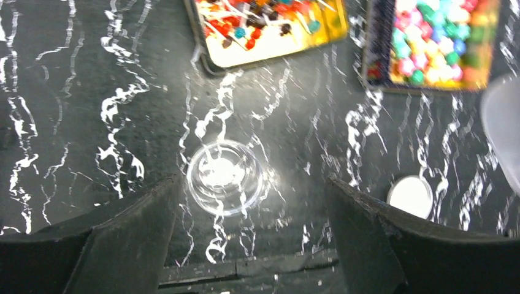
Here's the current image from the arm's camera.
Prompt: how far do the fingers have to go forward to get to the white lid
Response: 13.2 cm or so.

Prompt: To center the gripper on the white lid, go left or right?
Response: Easy: right.

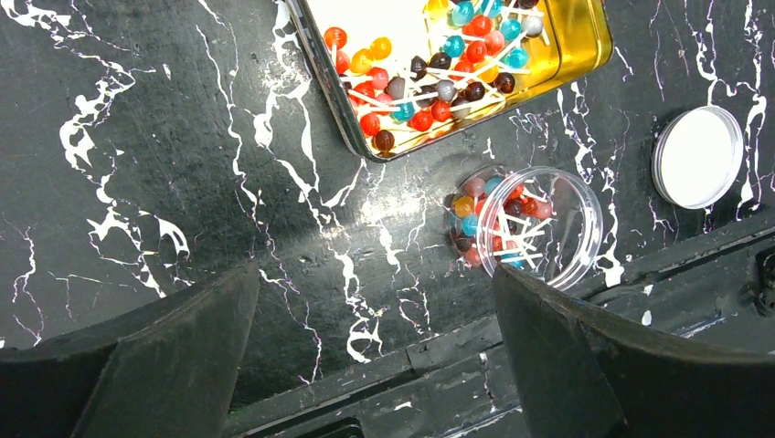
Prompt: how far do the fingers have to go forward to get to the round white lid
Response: 17.7 cm or so.

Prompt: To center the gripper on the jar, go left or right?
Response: Easy: right.

